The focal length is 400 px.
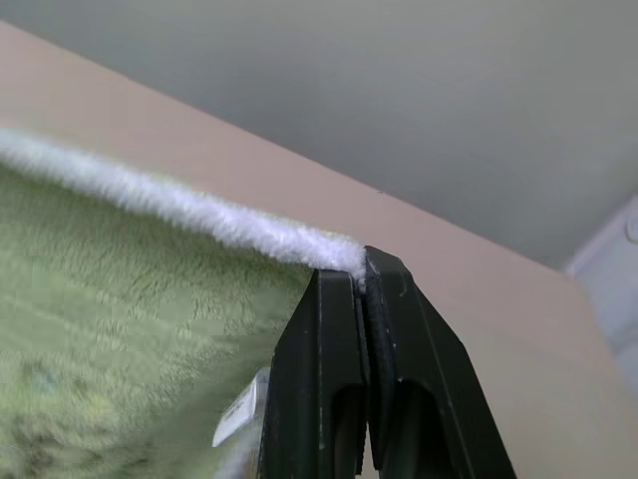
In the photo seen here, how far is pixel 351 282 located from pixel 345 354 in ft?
0.06

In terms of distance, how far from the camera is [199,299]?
0.10m

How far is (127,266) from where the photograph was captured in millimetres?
103

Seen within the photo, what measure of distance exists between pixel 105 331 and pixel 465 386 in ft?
0.32

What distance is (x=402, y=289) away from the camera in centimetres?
7.5

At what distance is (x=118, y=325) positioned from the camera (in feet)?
0.36

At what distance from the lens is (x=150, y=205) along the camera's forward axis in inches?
3.34

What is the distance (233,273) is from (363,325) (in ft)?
0.13

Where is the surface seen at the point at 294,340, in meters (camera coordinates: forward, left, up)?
(0.068, 0.004, -0.017)

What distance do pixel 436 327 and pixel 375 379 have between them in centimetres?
1.4

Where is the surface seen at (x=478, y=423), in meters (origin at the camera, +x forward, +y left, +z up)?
(0.059, -0.025, -0.028)

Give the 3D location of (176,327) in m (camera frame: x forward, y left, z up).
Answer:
(0.106, 0.038, -0.024)

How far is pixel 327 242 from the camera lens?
8.5cm

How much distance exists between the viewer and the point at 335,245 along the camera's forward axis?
84 millimetres

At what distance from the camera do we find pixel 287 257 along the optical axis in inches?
3.36

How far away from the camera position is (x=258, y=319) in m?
0.10
